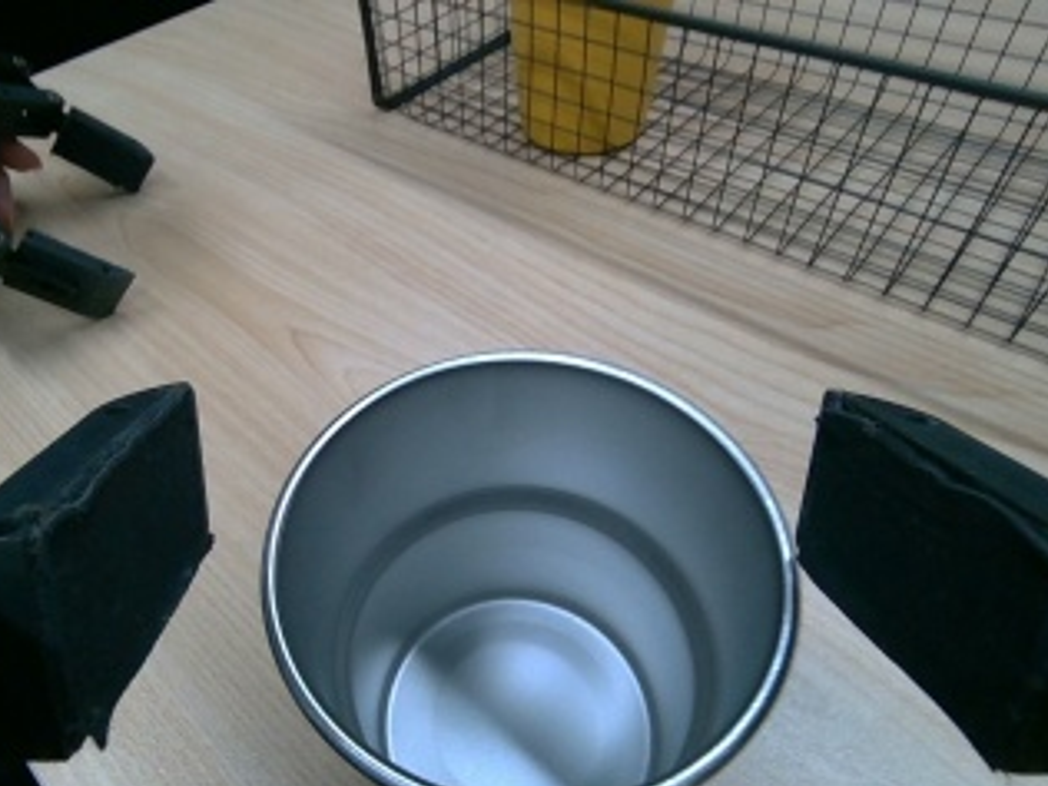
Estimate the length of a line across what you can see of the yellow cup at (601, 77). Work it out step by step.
True size ≈ 5.9 cm
Edges: (519, 77), (655, 77)
Size in pixels = 655 − 519 = 136 px
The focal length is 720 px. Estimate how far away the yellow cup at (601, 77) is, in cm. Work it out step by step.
Distance from the camera = focal length × true size / size in pixels = 720 × 5.9 / 136 = 31.2 cm
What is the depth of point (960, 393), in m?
0.22
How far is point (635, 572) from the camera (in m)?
0.15
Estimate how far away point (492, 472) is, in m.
0.15
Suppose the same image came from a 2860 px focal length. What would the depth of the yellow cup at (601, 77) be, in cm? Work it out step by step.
Distance from the camera = focal length × true size / size in pixels = 2860 × 5.9 / 136 = 124.1 cm
